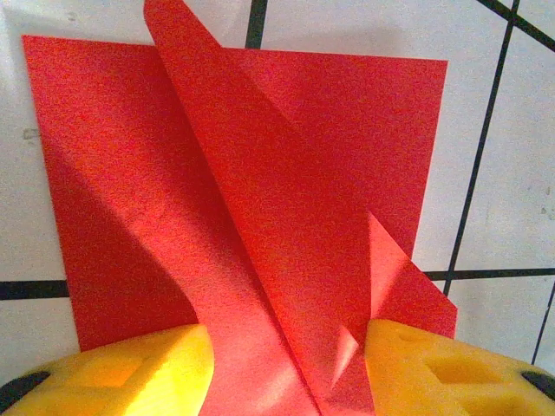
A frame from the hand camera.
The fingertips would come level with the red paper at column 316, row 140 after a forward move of 0.02 m.
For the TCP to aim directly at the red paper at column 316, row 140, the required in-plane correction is 0.01 m to the right and 0.05 m up.
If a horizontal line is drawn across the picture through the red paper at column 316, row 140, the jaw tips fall below it.
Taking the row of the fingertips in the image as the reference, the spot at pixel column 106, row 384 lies below it.
